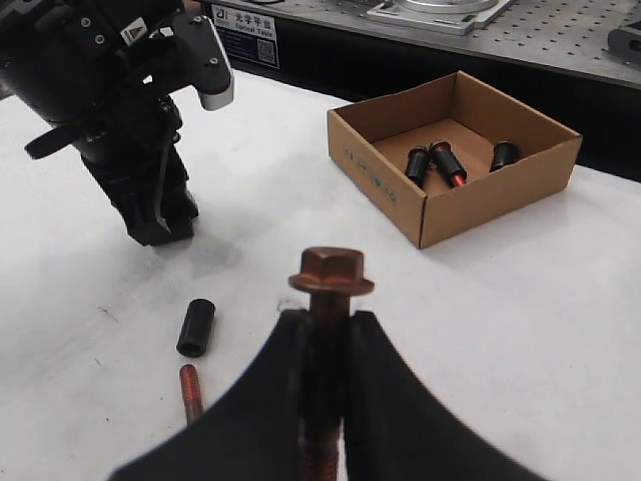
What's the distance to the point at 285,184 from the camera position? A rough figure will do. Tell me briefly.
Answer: 43 cm from the camera.
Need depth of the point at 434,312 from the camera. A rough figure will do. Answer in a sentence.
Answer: The point at 434,312 sits about 32 cm away.
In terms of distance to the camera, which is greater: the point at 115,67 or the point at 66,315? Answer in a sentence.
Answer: The point at 66,315, it's more distant.
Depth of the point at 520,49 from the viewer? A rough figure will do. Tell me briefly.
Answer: Estimated at 49 cm.
